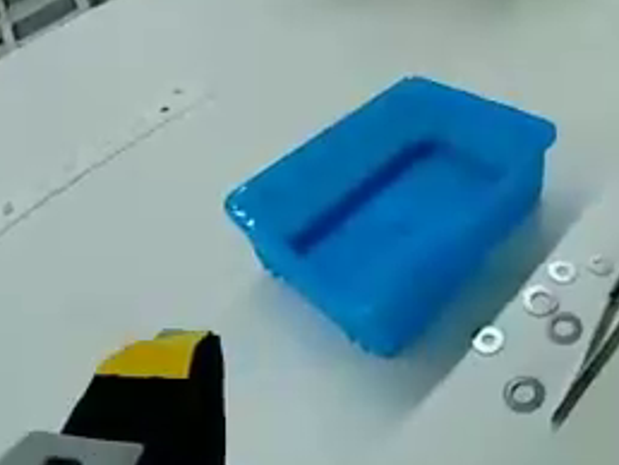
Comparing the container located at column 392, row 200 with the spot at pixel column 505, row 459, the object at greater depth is the container located at column 392, row 200.
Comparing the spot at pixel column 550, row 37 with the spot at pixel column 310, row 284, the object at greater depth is the spot at pixel column 550, row 37.
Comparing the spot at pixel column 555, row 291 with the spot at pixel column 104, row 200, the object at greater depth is the spot at pixel column 104, row 200.
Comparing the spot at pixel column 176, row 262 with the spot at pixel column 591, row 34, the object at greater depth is the spot at pixel column 591, row 34.
